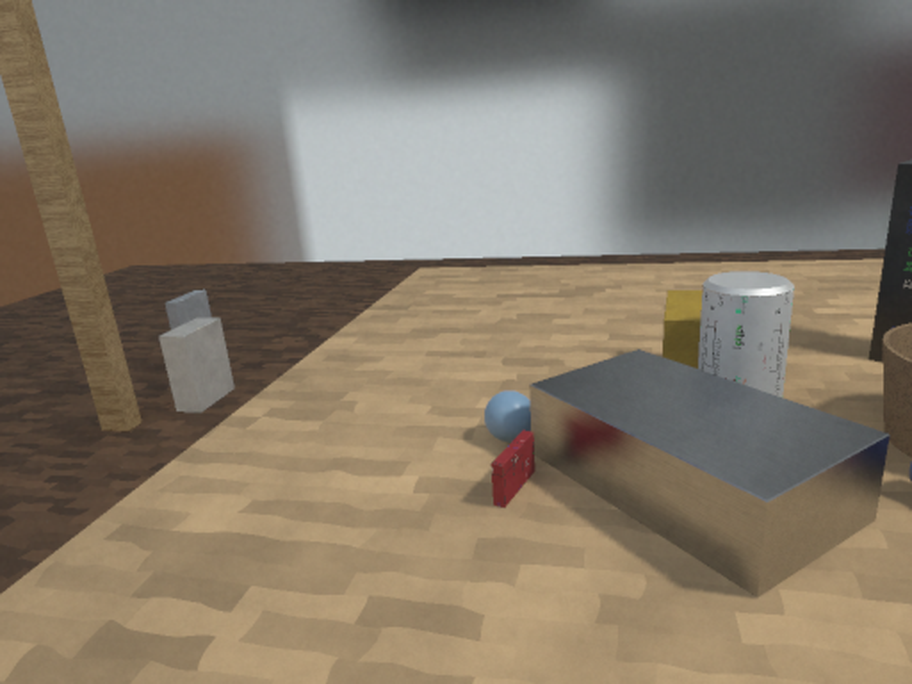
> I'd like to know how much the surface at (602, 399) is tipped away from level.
Approx. 0 deg.
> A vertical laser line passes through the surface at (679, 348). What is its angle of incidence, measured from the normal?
Approx. 90 deg.
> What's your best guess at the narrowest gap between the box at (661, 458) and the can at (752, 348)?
Approx. 23 mm.
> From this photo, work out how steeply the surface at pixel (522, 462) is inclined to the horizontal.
Approx. 90 deg.
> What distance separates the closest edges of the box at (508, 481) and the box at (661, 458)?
Approx. 15 mm.
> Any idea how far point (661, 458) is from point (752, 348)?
Approx. 160 mm.
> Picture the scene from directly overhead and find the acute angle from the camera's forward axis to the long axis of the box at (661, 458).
Approx. 29 deg.
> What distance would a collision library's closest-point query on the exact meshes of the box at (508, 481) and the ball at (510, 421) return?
Approx. 30 mm.
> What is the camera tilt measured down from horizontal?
Approx. 19 deg.
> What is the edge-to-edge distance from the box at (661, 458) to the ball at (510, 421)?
Approx. 10 mm.
